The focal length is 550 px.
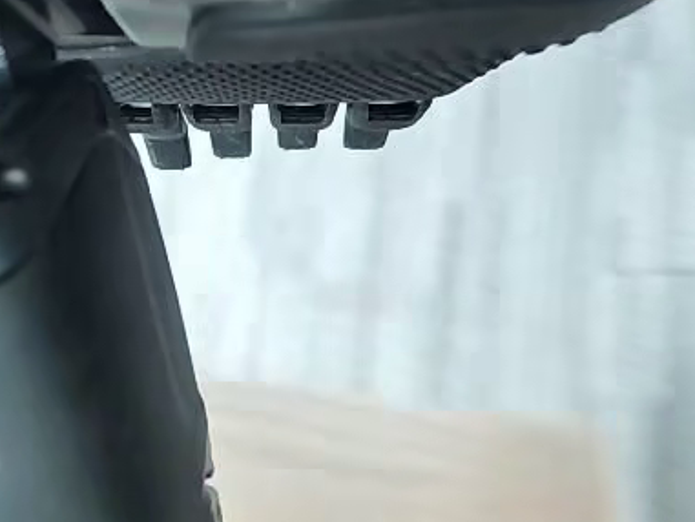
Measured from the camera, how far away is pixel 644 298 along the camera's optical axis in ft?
2.146

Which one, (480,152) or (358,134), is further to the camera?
(480,152)

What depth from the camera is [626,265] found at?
0.675 meters

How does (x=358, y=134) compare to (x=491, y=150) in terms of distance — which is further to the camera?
(x=491, y=150)

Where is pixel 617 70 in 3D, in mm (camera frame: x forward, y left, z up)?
(740, -330, 237)

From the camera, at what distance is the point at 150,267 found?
0.061 metres

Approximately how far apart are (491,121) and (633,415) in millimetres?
446

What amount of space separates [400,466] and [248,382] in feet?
0.437

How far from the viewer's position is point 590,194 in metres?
0.726

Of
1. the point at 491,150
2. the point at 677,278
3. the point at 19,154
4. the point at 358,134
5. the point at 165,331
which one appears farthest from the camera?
the point at 491,150

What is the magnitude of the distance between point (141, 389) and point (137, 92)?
4.2 centimetres

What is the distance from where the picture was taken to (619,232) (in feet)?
2.267

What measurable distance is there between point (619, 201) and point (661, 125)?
0.310 feet

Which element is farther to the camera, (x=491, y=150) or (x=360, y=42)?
(x=491, y=150)

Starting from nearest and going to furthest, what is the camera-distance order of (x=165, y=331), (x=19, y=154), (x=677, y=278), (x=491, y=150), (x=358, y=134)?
(x=19, y=154) < (x=165, y=331) < (x=358, y=134) < (x=677, y=278) < (x=491, y=150)

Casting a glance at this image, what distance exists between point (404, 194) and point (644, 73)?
36.7 cm

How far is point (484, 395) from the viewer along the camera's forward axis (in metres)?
0.762

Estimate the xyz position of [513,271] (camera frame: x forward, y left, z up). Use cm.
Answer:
(77.6, -21.9, -1.3)

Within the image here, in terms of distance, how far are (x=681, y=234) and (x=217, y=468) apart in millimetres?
571

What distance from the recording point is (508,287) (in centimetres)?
77.5

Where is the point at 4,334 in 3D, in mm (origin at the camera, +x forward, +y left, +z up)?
(45, 30, -6)

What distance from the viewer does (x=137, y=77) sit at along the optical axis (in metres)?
0.069

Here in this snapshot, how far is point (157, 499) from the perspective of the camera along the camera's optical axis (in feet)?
0.202
